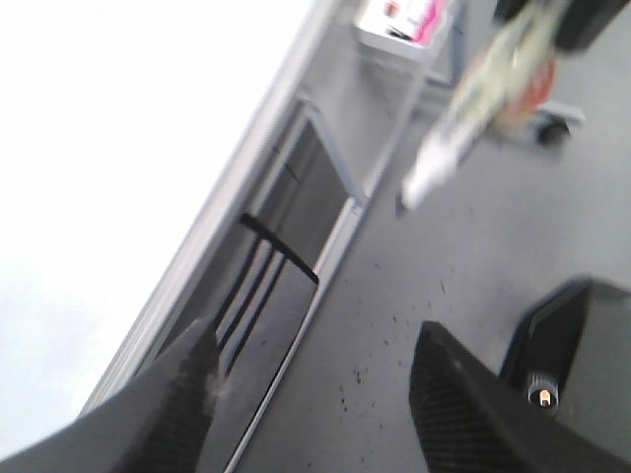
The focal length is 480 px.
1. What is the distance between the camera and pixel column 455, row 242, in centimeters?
112.9
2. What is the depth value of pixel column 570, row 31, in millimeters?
141
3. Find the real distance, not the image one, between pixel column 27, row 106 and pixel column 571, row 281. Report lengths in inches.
41.3
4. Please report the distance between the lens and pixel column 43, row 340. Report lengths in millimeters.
300
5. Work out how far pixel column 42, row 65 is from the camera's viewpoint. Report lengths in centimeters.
28.1
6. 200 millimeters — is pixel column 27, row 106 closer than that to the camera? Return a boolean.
false
